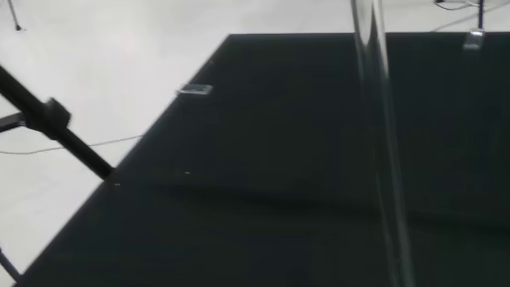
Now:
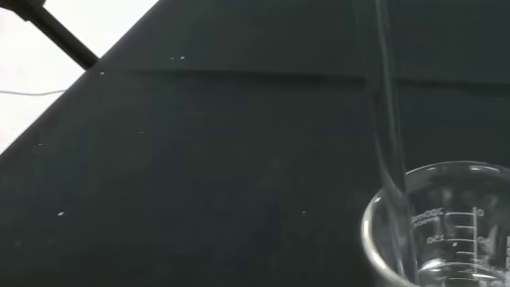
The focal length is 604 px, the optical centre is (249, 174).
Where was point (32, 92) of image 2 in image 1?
[18, 151]
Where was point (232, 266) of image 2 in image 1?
out of view
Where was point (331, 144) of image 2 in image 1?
[317, 265]
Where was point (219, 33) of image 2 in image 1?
[218, 150]
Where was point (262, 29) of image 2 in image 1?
[255, 148]
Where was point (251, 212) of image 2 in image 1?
out of view
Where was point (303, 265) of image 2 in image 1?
out of view
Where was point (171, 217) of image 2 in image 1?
out of view
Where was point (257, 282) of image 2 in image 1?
out of view
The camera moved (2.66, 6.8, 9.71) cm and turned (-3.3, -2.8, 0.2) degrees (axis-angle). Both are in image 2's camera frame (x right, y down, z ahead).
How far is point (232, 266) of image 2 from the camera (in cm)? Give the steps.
Same point in image 1: out of view, so can't triangulate
Depth ≈ 35.8 cm
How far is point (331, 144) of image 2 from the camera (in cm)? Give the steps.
Same point in image 1: (317, 265)
Lens distortion: small
With the camera's turn undone = (317, 265) rotated by (3.3, 2.8, -0.2) degrees = (347, 230)
Parallax in y = 230 - 144 = 86 px
Pixels from centre = 230 - 174 = 56 px
Depth = (focal length * move down - pixels from centre * move ahead) / parallax = (604 * 6.8 - 56 * 9.71) / 86 = (4107.2 - 543.76) / 86 = 3563.44 / 86 = 41.4 cm
